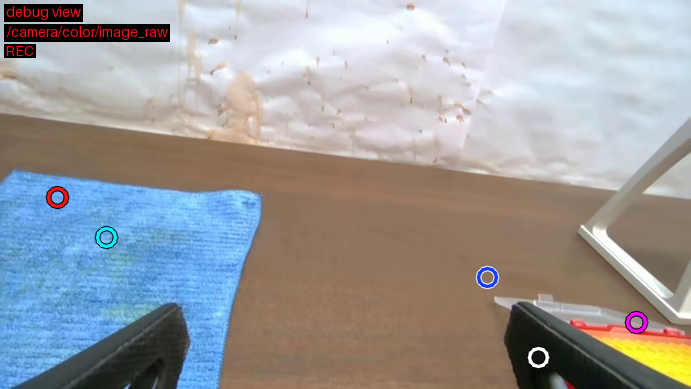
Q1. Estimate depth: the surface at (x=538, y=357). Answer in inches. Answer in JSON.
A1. {"result_in": 3.0}

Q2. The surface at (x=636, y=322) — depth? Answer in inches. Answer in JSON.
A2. {"result_in": 14.1}

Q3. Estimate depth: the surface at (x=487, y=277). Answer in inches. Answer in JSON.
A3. {"result_in": 15.2}

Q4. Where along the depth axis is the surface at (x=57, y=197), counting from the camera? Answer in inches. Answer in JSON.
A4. {"result_in": 15.2}

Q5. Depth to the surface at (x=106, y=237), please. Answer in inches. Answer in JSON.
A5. {"result_in": 13.6}

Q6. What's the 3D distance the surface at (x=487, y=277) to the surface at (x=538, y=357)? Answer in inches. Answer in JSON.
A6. {"result_in": 13.4}

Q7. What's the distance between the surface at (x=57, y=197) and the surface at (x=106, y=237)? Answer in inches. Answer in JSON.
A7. {"result_in": 3.9}

